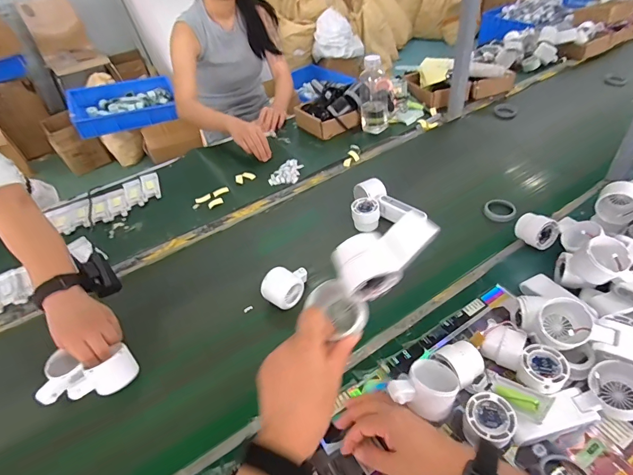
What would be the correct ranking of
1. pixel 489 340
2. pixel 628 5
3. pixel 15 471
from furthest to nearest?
pixel 628 5, pixel 15 471, pixel 489 340

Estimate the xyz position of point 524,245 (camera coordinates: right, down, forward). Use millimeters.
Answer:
(365, 13, 634)

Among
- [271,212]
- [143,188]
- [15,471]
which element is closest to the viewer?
[15,471]

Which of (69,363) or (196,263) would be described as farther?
(196,263)

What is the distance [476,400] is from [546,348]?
12.1 cm

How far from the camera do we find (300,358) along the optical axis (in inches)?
13.06

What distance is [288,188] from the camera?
2.826 ft

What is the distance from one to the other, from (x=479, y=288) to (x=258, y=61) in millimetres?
1089

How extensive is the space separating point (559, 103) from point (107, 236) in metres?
1.49

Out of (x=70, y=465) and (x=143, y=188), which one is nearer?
(x=70, y=465)

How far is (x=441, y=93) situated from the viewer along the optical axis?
3.396 ft

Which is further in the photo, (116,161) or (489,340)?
(116,161)

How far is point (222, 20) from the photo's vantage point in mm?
1175

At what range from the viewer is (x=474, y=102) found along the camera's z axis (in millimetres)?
1106

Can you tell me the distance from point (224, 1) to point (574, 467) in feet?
4.42

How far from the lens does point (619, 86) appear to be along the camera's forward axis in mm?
1107

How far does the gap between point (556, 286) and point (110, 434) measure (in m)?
0.79

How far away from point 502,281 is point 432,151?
0.47m

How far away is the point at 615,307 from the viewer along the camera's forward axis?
50.4 centimetres

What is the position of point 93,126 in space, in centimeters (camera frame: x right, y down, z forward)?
(-122.5, -61.2, 213.8)

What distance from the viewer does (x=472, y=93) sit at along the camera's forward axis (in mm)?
1079

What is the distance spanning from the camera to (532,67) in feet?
3.93

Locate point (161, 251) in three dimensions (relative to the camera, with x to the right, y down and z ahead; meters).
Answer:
(-0.308, 0.028, 0.764)
